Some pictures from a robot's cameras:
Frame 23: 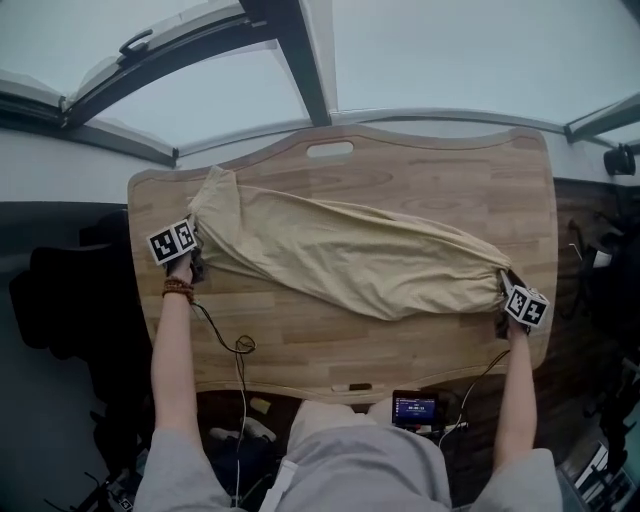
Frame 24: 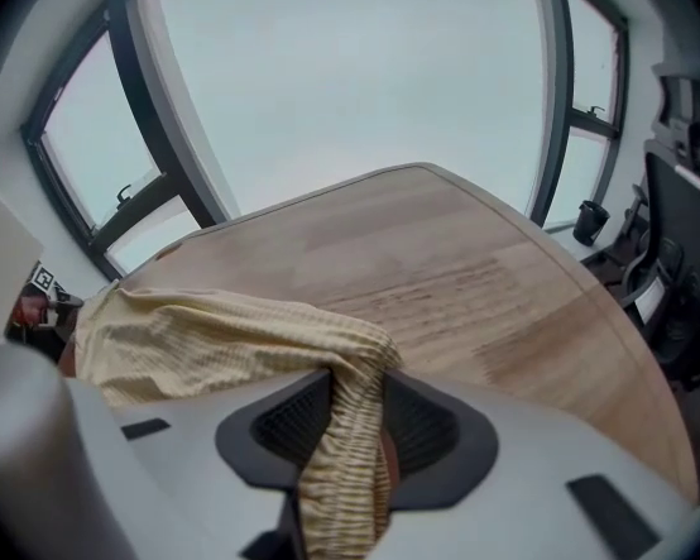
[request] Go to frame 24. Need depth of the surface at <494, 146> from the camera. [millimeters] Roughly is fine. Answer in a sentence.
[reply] The surface at <494, 146> sits 614 mm from the camera.
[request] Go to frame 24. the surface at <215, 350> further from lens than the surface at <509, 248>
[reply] no
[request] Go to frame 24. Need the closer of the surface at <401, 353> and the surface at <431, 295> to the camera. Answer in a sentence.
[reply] Looking at the surface at <401, 353> and the surface at <431, 295>, what sits nearer the lens is the surface at <401, 353>.
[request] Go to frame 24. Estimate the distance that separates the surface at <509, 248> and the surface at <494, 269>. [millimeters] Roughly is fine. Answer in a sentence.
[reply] The distance of the surface at <509, 248> from the surface at <494, 269> is about 42 mm.
